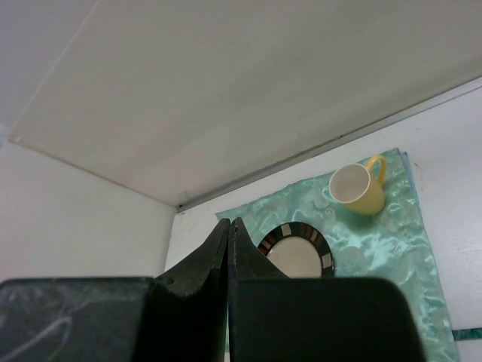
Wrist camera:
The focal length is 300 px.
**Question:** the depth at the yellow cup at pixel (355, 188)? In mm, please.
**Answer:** It's about 580 mm away.

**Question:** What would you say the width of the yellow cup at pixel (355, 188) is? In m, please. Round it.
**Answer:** 0.09 m, roughly.

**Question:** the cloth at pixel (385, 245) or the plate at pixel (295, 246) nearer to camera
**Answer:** the cloth

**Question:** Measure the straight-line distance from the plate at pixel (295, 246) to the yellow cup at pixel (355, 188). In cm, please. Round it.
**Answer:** Around 20 cm, point to point.

